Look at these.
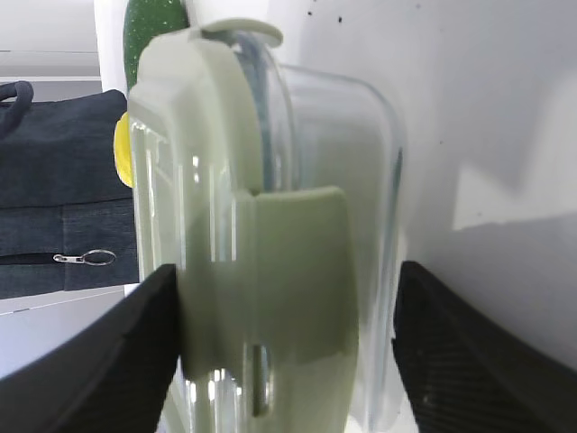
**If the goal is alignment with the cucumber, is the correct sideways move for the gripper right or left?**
left

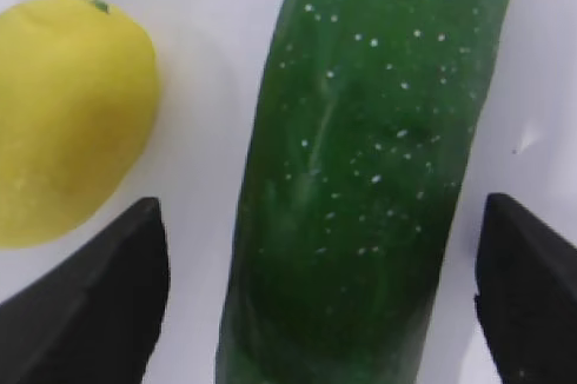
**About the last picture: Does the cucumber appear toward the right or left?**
right

